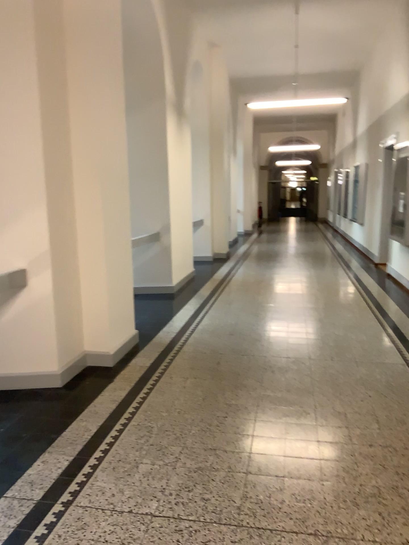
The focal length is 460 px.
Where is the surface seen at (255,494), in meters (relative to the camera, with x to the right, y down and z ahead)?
(0.25, 1.13, 2.30)

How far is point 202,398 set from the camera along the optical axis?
3383mm

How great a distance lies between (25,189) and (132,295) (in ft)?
5.50

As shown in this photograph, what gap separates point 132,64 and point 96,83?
1.40 m

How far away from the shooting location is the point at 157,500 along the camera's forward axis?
2258 millimetres

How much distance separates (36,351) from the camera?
3621mm

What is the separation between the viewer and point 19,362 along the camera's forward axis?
3588 mm

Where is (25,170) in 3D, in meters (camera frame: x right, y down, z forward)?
(-1.33, -0.74, 3.37)

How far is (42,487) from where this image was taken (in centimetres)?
236

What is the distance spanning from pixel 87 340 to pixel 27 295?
730 mm

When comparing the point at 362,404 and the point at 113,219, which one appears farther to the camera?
the point at 113,219

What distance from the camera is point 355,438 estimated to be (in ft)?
9.19

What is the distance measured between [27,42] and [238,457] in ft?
10.4

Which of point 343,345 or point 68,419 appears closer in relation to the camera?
point 68,419

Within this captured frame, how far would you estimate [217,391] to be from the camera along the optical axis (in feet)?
11.4

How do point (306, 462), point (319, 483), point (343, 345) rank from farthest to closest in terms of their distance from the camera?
point (343, 345) > point (306, 462) > point (319, 483)

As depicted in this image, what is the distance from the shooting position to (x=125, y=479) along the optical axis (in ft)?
7.98

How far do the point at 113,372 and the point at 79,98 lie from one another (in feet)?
7.51

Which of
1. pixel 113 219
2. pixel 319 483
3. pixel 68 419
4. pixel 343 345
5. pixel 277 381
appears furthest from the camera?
pixel 343 345

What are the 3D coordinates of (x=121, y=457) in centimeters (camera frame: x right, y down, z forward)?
(-48, 108, 263)

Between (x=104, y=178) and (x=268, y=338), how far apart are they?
7.40ft

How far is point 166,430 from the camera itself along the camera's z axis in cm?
293
